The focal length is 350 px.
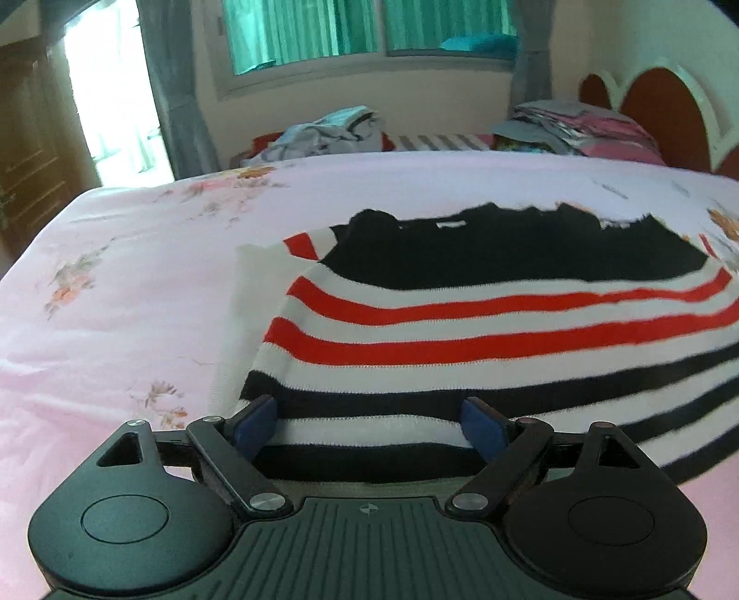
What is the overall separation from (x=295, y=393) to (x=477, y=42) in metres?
2.263

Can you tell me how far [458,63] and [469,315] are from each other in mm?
1854

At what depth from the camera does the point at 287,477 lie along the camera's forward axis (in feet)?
0.455

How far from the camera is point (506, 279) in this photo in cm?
22.6

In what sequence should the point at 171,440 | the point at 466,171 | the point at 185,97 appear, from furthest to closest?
1. the point at 185,97
2. the point at 466,171
3. the point at 171,440

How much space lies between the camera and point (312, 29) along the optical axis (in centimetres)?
136.9

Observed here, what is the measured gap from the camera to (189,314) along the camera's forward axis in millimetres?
237

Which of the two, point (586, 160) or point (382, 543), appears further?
point (586, 160)

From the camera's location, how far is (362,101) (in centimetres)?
150.5

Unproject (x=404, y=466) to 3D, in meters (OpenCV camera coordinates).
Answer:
(0.015, 0.064, 0.139)

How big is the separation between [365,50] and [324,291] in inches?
73.39

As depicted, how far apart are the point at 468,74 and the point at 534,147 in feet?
2.546

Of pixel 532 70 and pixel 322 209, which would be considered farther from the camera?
pixel 532 70

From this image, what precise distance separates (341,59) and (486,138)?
0.854 metres

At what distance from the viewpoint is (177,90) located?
1.258 m

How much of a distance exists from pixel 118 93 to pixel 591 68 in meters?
4.034

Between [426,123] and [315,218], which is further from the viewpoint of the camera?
[426,123]

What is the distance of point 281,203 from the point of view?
1.223ft

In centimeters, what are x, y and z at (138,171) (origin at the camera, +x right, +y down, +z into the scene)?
(-240.6, -153.9, 275.7)

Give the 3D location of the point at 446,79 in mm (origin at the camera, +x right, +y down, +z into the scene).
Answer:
(403, -1251, 1450)

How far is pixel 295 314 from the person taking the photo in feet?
0.638

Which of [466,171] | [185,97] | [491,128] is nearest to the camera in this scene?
[466,171]

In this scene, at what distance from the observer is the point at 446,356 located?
17.9 centimetres
